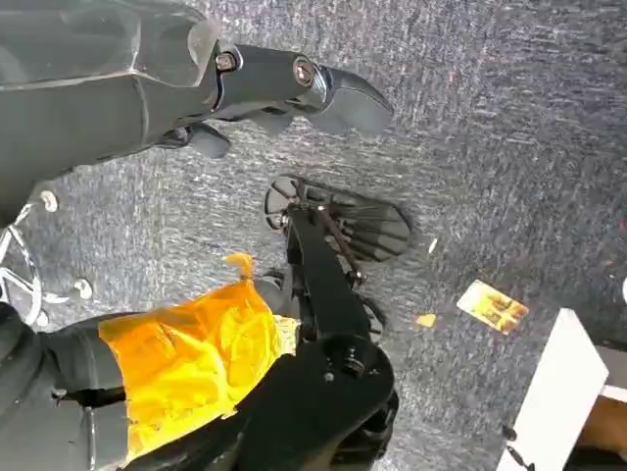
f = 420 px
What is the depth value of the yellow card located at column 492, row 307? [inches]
25.5
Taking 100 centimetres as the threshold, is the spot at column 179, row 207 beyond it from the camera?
No
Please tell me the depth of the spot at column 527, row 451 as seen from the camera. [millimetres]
624
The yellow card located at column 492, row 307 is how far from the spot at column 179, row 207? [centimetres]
55.9
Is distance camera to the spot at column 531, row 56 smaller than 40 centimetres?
No
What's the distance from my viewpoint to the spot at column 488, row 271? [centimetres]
63.3
